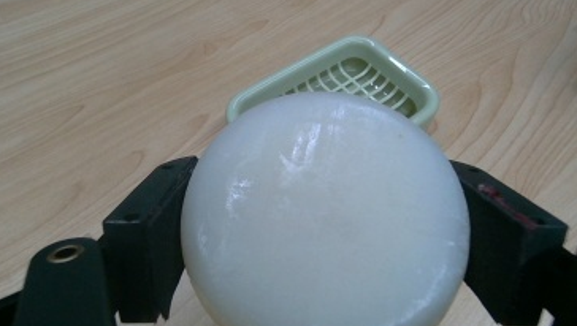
**Question:** How far off is the surface at <471, 8> from whoever took this picture? Use a full sentence.
**Answer:** Looking through the camera, the surface at <471, 8> is about 31.1 cm away.

**Question:** How far apart, point to point, are the surface at <430, 293> and the surface at <340, 143>? Use a full sentence.
**Answer:** Measured in 3D, the distance from the surface at <430, 293> to the surface at <340, 143> is 3.5 cm.

**Question:** whats closer to the camera the surface at <430, 293> or the surface at <227, 40>
Use a full sentence.
**Answer:** In the depth comparison of the surface at <430, 293> and the surface at <227, 40>, the closer one is the surface at <430, 293>.

**Question:** The surface at <340, 143>: more than 10 cm from the lens or not?
**Answer:** No

**Question:** Is the gap between the camera and the surface at <477, 190> smaller than 4.9 cm?
**Answer:** No

